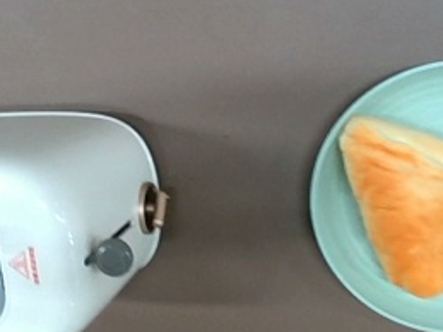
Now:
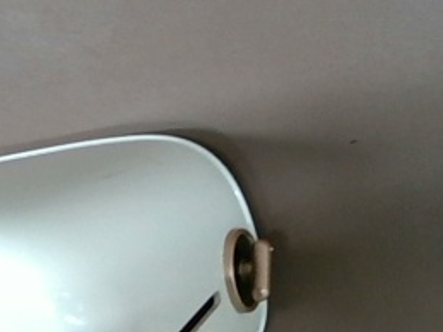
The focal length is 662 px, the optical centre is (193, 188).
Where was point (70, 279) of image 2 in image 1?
[59, 197]
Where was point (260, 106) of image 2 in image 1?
[170, 105]
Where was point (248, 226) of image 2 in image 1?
[154, 181]
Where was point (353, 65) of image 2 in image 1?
[230, 89]
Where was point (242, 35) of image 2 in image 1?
[164, 58]
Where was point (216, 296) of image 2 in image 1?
[131, 222]
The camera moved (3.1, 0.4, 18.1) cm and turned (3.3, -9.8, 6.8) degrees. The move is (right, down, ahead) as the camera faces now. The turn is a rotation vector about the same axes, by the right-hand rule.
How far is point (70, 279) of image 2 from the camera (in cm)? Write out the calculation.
Match in image 1: (59, 197)
Lens distortion: small
Without the rotation = (59, 197) rotated by (-3.3, 9.8, -6.8) degrees = (178, 244)
Shift in x = 178 − 70 = 108 px
Pixels from centre = 178 − 193 = -15 px
Depth = (focal length × move right − pixels from centre × move ahead) ÷ shift = (662 × 3.1 − (-15) × 18.1) ÷ 108 = (2052.2 − (-271.5)) ÷ 108 = 2323.7 ÷ 108 = 21.5 cm
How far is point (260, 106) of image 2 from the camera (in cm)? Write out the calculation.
Match in image 1: (170, 105)
Lens distortion: small
Without the rotation = (170, 105) rotated by (-3.3, 9.8, -6.8) degrees = (276, 140)
Shift in y = 140 − 106 = 34 px
Pixels from centre = 140 − 188 = -48 px
Depth = (focal length × move down − pixels from centre × move ahead) ÷ shift = (662 × 0.4 − (-48) × 18.1) ÷ 34 = (264.8 − (-868.8)) ÷ 34 = 1133.6 ÷ 34 = 33.3 cm
